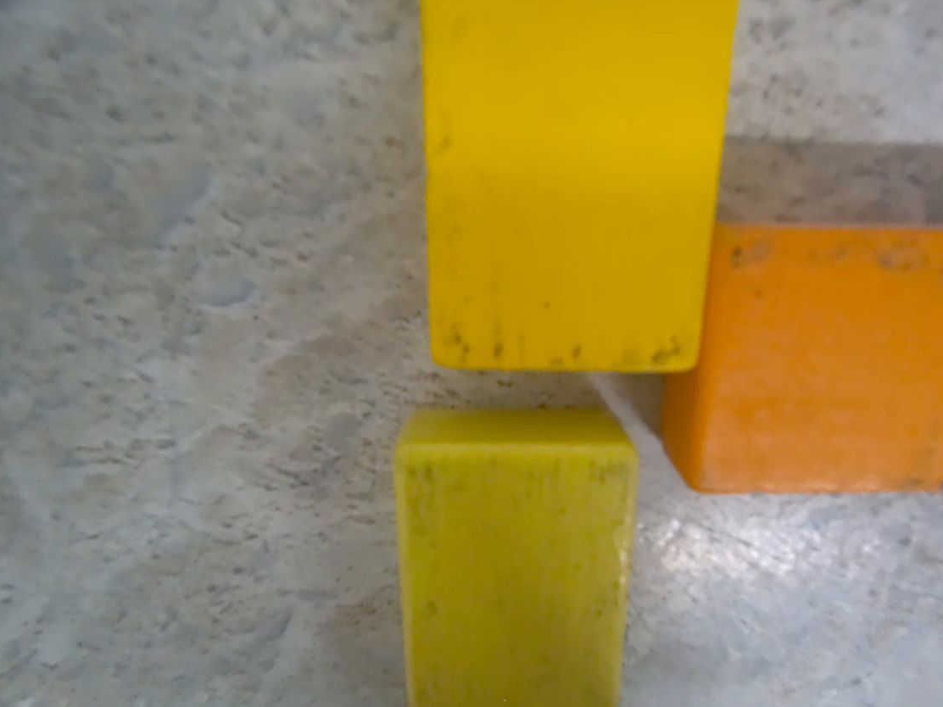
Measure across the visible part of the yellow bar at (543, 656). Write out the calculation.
Physical size ≈ 2.7 cm
Endpoints: (405, 656), (622, 656)
Size in the image = 622 - 405 = 217 px
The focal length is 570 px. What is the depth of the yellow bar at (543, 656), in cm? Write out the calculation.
Depth = focal length · physical size / size in the image = 570 · 2.7 / 217 = 7.1 cm
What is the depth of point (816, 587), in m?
0.085
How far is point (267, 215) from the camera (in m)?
0.067
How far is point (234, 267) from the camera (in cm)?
6.9
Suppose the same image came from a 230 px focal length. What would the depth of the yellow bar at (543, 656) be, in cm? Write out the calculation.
Depth = focal length · physical size / size in the image = 230 · 2.7 / 217 = 2.9 cm
